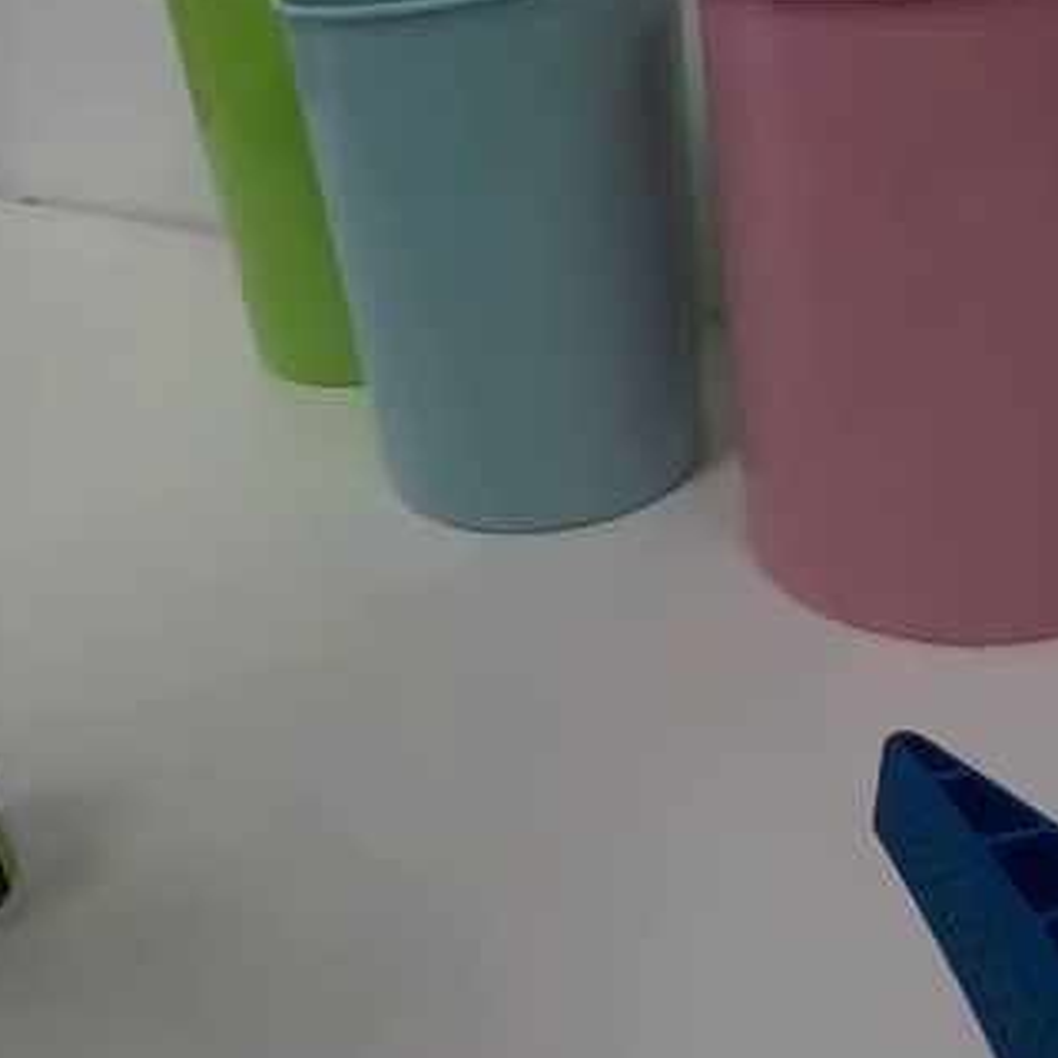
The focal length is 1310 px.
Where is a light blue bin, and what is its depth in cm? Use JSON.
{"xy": [502, 177], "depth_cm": 48.3}
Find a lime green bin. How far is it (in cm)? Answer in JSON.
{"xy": [237, 71], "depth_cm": 63.9}
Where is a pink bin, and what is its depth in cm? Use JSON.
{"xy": [956, 203], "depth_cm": 37.2}
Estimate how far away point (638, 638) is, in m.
0.479
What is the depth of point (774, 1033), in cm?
32.7
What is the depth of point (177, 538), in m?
0.600
